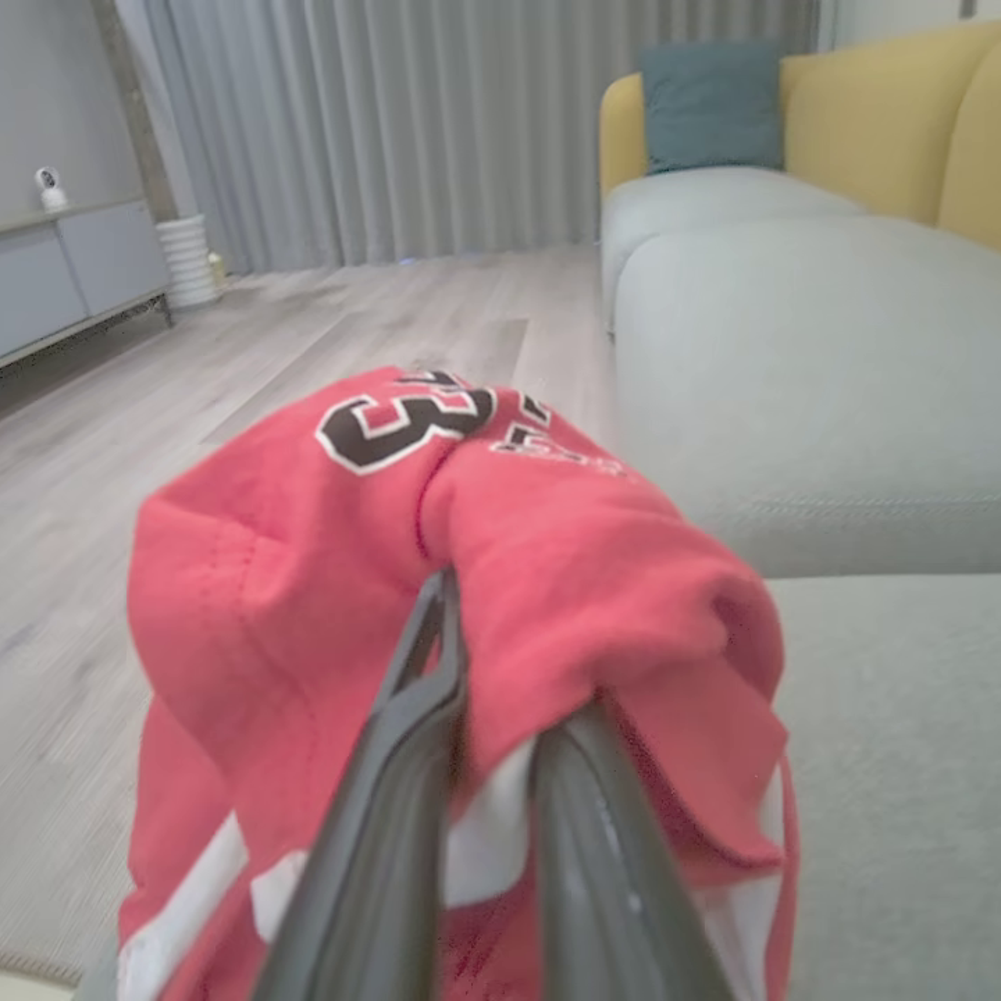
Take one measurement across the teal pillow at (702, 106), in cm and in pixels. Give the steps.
True size ≈ 43.3 cm
Endpoints: (646, 109), (778, 103)
Size in the image = √((778 - 646)² + (109 - 103)²) = 132 px
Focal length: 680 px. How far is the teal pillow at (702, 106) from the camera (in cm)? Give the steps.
Distance from the camera = focal length × true size / size in the image = 680 × 43.3 / 132 = 223.1 cm
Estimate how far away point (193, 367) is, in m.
2.208
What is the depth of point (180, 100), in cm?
329.6
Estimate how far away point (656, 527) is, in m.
0.092
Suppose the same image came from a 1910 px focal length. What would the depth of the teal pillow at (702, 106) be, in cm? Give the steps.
Distance from the camera = focal length × true size / size in the image = 1910 × 43.3 / 132 = 626.5 cm
